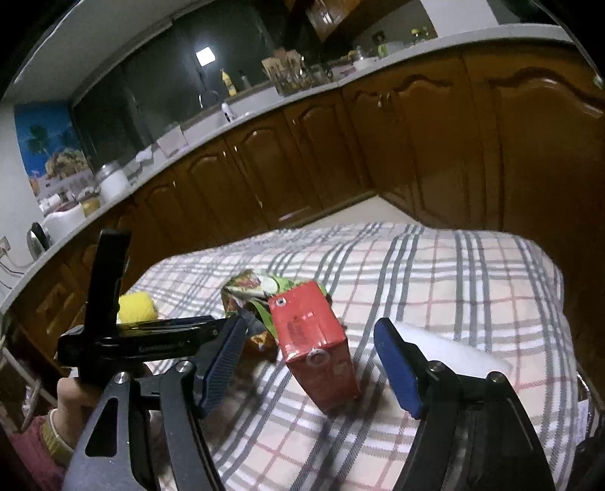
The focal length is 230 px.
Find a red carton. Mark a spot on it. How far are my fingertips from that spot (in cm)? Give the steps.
Where the fingertips would meet: pixel (309, 323), depth ≈ 12.9 cm
Red carton: pixel (312, 340), depth ≈ 10.3 cm
Forward = object depth - fingertip depth = 10.3 - 12.9 = -2.6 cm
Right of the fingertips ≈ 0.1 cm
Down from the fingertips ≈ 0.1 cm
Straight-line distance = √(forward² + right² + down²) = √((-2.6)² + 0.1² + 0.1²) = 2.6 cm
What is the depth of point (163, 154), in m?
1.471
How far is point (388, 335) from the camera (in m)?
0.098
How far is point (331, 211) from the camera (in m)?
1.436
